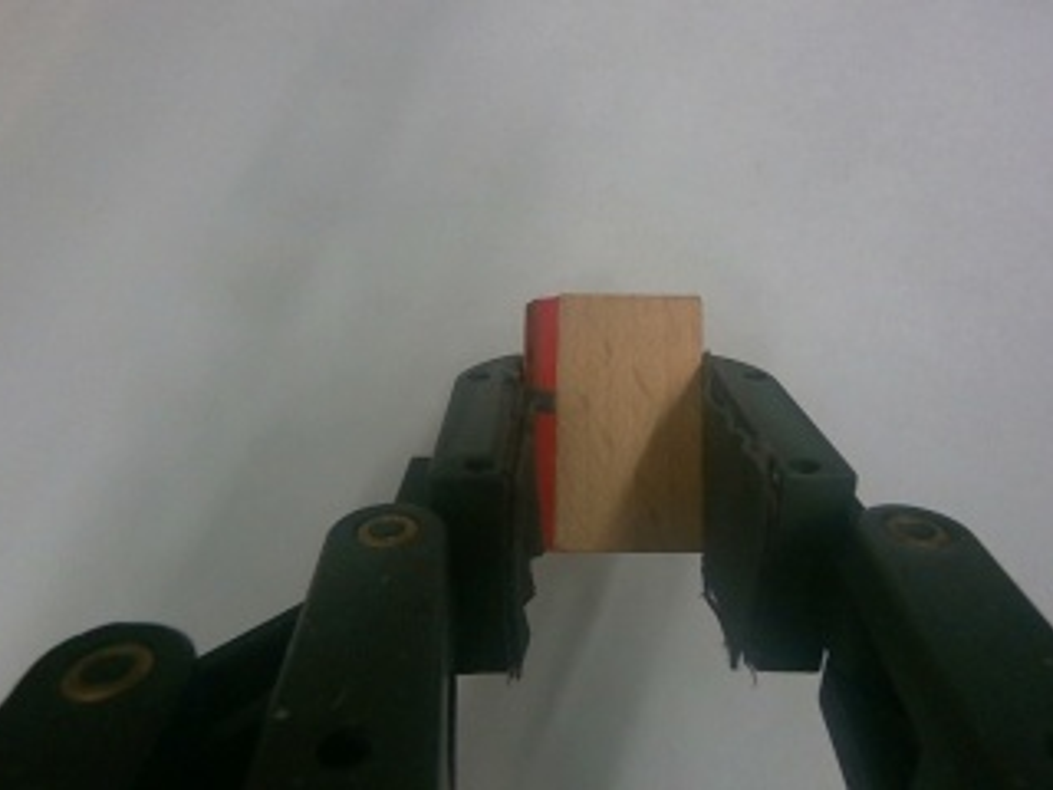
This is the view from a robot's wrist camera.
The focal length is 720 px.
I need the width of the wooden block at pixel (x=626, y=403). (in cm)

1.7 centimeters

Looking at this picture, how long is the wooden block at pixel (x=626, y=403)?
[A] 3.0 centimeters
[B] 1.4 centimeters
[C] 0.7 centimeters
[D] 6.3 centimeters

A

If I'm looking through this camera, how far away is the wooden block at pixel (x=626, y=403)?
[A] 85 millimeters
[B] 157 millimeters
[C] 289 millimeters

A

